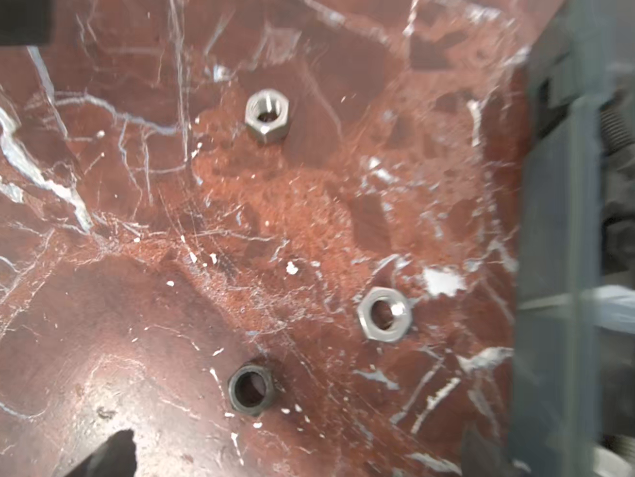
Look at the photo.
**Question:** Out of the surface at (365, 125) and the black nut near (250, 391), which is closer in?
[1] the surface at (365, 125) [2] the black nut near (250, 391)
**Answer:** 2

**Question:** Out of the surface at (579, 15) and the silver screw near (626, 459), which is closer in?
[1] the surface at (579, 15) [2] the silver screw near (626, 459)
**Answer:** 2

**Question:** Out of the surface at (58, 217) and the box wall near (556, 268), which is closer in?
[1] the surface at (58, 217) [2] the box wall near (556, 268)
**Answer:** 2

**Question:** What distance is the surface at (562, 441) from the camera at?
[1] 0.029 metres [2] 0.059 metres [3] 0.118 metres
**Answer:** 3

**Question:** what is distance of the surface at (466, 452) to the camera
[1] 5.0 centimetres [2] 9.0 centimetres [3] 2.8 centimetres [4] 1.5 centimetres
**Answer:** 2

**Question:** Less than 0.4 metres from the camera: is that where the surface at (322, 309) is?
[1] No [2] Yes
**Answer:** 2

